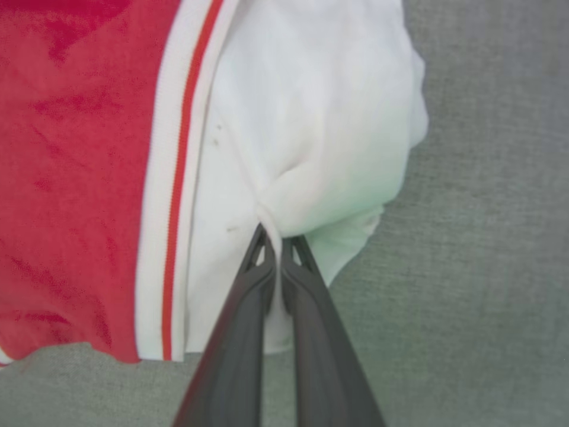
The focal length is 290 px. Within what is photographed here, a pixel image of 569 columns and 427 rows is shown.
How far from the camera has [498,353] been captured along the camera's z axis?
113 mm

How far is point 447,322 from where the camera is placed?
4.47 inches

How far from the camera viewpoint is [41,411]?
0.397 ft

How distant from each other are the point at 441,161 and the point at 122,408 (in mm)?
165

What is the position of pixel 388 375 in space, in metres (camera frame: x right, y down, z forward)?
(0.041, 0.064, 0.115)

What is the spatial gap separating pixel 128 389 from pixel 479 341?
0.144m

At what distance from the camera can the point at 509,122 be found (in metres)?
0.107

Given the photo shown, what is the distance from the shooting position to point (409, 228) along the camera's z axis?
0.367 ft

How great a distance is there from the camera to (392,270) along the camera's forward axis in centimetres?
11.4

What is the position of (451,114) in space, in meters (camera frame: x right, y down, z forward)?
(0.062, -0.037, 0.107)

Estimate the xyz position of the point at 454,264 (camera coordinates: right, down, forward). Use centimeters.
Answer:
(6.5, 2.0, 11.2)

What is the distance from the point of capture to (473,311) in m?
0.113

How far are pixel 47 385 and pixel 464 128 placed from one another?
0.663 feet

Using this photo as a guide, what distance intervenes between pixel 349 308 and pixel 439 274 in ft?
0.121

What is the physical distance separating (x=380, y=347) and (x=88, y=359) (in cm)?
12.2

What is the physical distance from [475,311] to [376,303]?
0.038 metres

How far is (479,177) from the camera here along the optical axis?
0.356 ft

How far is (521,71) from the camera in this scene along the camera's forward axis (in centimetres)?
10.6
